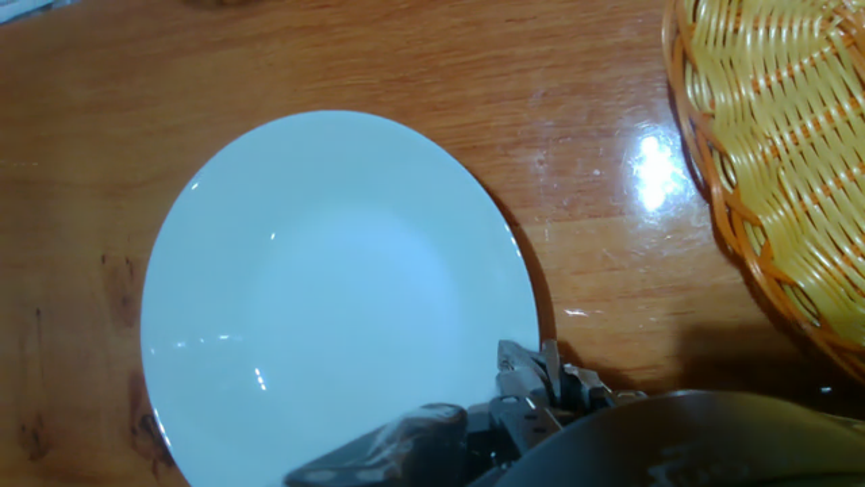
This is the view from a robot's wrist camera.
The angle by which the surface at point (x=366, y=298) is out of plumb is 89 deg.
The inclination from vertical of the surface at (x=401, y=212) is 63 deg.
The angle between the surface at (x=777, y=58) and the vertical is 84 deg.
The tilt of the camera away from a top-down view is 22 deg.
